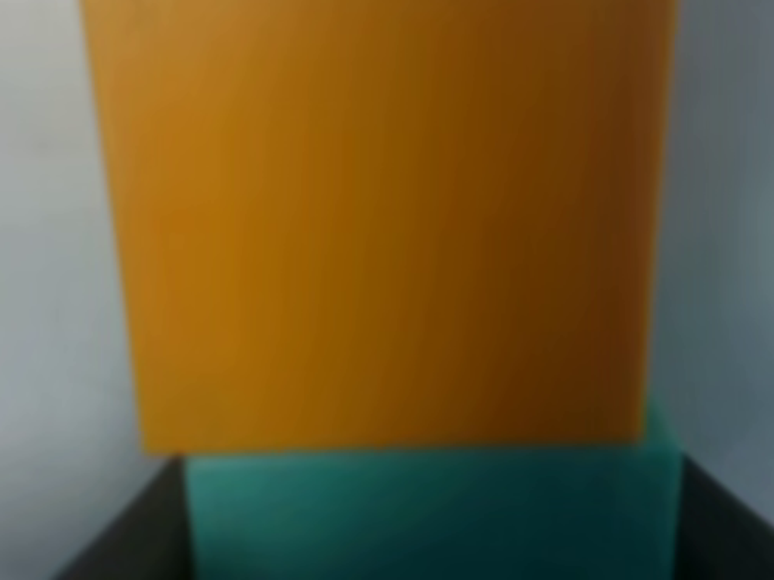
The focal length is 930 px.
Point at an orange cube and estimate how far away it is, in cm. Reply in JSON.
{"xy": [382, 126], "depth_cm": 7.7}
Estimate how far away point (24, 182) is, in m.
0.125
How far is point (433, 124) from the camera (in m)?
0.077
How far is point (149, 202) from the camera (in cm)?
7.9
